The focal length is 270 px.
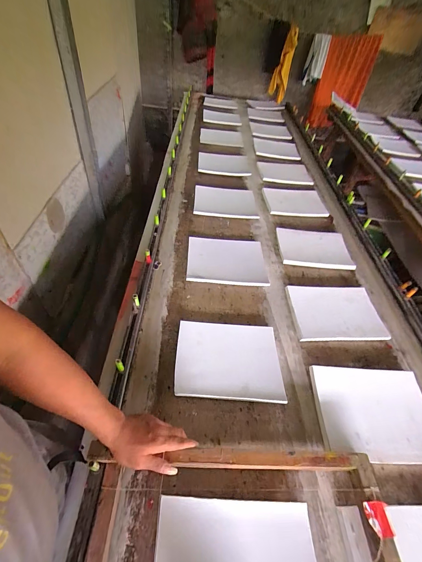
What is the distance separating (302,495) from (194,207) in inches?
36.64

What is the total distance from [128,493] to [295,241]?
869mm

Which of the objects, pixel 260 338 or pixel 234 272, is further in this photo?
pixel 234 272

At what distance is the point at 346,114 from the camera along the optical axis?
1.90 metres

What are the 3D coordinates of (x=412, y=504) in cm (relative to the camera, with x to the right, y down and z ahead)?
(39.3, 43.6, 52.4)

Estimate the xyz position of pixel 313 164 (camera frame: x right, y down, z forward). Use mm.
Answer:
(543, -621, 1423)

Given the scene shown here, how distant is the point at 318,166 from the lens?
4.609 ft

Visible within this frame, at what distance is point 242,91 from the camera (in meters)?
2.27

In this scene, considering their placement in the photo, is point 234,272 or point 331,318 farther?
point 234,272

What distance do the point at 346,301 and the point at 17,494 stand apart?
850mm

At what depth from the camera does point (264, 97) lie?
217.1cm

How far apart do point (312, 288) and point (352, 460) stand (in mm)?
482

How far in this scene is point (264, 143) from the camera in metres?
1.53

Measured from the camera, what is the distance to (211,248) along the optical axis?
0.94 m

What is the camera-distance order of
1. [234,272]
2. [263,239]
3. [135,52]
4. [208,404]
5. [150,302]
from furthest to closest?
[135,52], [263,239], [234,272], [150,302], [208,404]

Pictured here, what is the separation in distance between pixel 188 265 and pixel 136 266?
171 millimetres

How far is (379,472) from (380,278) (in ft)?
1.93

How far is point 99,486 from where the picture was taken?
471 mm

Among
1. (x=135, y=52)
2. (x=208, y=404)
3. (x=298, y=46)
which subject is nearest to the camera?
(x=208, y=404)

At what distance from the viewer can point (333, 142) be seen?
2.23 metres

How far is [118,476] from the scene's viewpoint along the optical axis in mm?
476

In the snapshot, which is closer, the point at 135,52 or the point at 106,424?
the point at 106,424

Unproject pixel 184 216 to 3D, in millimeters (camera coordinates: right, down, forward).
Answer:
(-102, -254, 1052)
